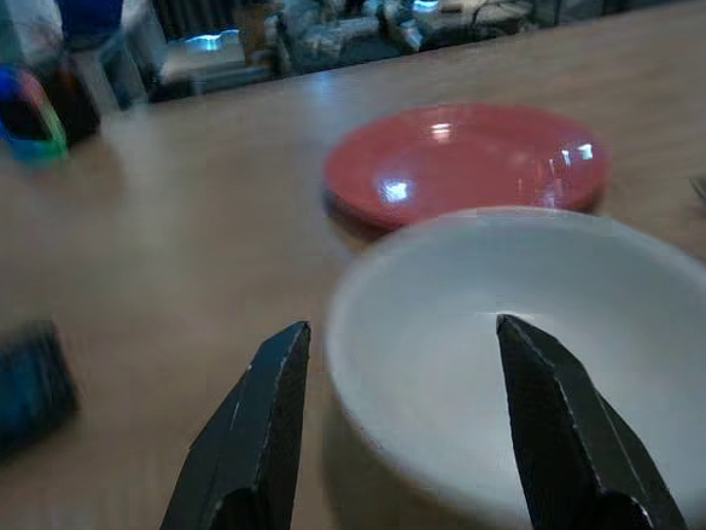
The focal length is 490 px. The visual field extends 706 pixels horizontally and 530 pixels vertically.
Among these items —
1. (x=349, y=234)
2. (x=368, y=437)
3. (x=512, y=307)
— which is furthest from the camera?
(x=349, y=234)

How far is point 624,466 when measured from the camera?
67mm

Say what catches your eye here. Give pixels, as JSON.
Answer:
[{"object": "bowl", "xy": [445, 348]}]

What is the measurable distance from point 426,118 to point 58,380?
1.135 ft

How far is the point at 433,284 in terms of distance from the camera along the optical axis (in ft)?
0.771

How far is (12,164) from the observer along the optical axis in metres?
0.531

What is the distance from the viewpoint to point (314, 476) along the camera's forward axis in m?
0.194

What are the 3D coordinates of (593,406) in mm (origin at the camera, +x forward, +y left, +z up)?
(75, -37, -22)

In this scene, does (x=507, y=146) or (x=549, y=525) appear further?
(x=507, y=146)

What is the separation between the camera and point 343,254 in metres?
0.316

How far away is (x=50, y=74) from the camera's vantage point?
20.03 inches

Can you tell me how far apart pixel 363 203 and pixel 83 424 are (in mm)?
206

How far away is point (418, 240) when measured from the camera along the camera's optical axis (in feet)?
0.799

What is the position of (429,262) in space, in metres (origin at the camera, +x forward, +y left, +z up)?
(0.239, -0.037, 0.001)

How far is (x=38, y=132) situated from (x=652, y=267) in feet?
1.859

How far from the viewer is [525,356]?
0.092 m

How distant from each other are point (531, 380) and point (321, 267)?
22.4 cm

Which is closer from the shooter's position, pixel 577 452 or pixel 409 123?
pixel 577 452
